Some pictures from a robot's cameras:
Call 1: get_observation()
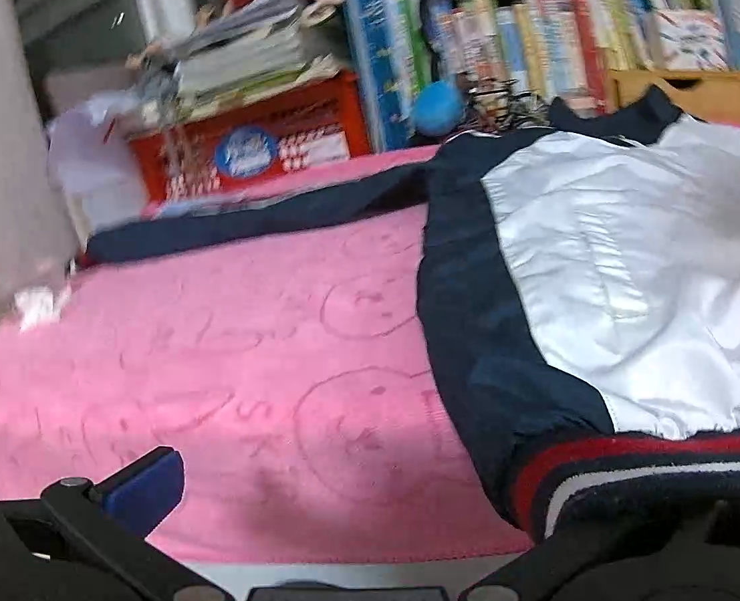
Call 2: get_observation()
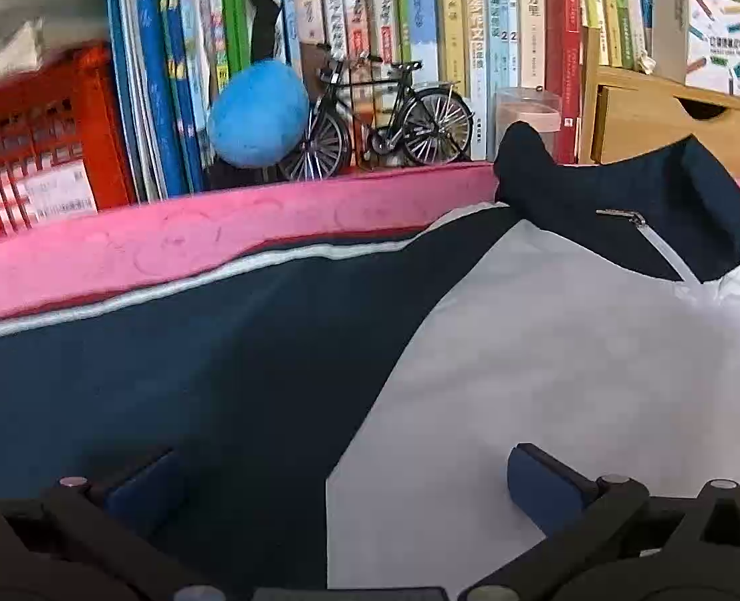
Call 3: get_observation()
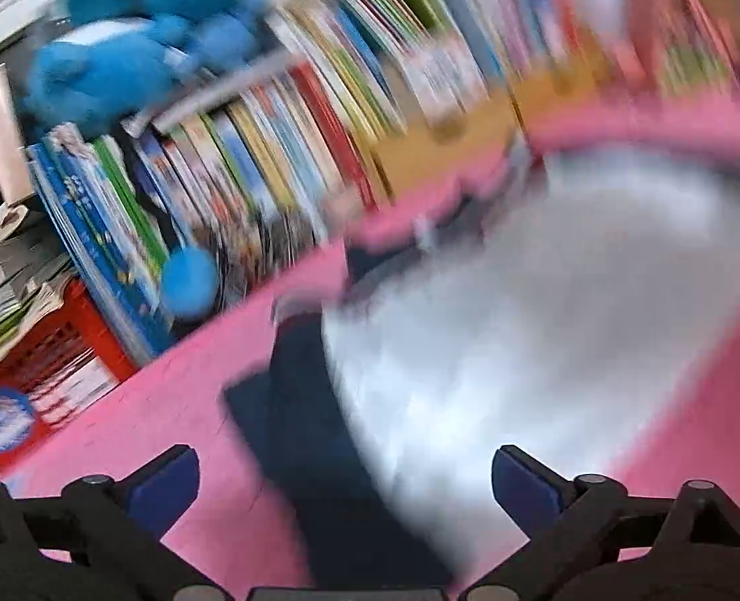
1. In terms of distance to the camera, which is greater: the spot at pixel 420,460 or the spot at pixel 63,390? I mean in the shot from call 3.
The spot at pixel 63,390
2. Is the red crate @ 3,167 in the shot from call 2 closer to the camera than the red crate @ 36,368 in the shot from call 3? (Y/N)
Y
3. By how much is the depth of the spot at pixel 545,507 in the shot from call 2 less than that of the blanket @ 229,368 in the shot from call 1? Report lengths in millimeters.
119 mm
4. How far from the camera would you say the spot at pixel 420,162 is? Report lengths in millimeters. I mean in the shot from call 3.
603 mm
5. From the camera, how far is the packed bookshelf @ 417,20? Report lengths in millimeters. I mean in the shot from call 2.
345 mm
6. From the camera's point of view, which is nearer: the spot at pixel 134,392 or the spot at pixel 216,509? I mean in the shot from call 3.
The spot at pixel 216,509
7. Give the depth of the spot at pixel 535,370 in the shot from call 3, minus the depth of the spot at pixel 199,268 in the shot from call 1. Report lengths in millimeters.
-158 mm
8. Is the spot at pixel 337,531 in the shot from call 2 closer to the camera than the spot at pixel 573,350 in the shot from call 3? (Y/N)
Y
